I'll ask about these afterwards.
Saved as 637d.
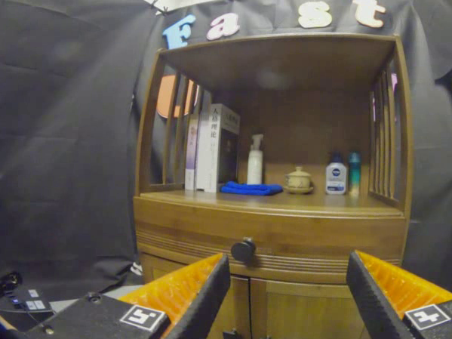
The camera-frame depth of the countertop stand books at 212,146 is 65.8 centimeters.
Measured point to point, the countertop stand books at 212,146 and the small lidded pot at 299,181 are 26.3 centimeters apart.
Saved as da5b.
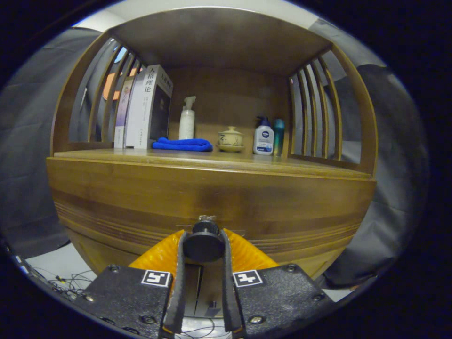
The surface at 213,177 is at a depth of 14.2 centimeters.
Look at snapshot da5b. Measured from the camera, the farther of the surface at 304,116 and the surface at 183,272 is the surface at 304,116.
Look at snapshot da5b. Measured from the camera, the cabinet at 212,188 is 14.3 centimeters away.
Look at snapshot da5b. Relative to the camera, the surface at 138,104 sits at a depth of 28.9 centimeters.
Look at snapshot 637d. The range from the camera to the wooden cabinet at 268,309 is 39.9 centimeters.
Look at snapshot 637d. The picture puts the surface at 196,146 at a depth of 68.0 centimeters.
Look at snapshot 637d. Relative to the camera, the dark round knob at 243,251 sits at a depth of 37.9 centimeters.
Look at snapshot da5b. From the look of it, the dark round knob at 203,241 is 10.7 centimeters from the camera.
